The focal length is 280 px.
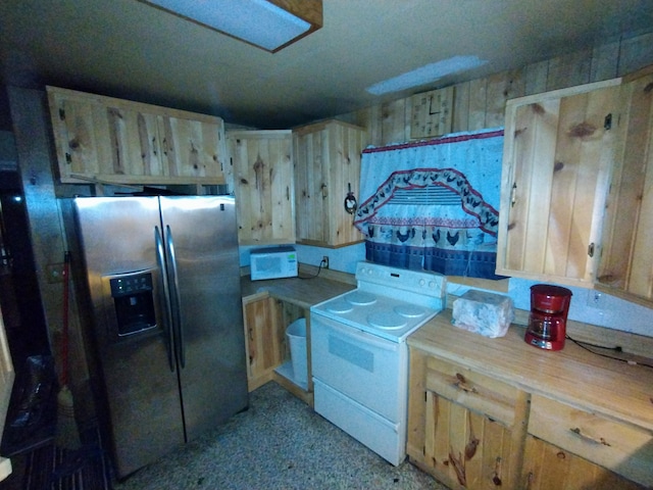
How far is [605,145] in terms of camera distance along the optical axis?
118 centimetres

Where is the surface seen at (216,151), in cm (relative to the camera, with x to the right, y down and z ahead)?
(-84, -71, 218)

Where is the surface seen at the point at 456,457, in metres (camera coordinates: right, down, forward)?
(0.70, 1.14, 1.53)

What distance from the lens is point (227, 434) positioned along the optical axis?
6.68 feet

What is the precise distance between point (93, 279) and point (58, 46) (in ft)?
3.57

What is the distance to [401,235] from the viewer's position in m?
2.13

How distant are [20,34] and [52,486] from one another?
2.25 m

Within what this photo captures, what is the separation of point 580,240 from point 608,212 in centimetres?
15

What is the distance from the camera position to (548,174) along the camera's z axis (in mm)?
1324

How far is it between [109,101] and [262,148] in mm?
1017

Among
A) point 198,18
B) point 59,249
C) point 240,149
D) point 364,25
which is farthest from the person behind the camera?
point 240,149

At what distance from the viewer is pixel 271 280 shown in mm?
2738

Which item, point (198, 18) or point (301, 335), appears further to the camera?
point (301, 335)

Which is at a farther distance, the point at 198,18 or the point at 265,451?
the point at 265,451

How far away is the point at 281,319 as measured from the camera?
265 cm

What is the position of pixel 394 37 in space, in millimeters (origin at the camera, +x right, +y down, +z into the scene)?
(304, -929, 1272)

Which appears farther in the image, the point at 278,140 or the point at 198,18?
the point at 278,140

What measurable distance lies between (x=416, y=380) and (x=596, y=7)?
1.83 meters

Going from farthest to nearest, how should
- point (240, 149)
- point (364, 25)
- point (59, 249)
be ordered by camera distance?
point (240, 149)
point (59, 249)
point (364, 25)

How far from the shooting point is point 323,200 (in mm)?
2242

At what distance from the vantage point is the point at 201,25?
0.98m

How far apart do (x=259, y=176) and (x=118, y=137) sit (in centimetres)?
97

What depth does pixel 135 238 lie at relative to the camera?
1573mm
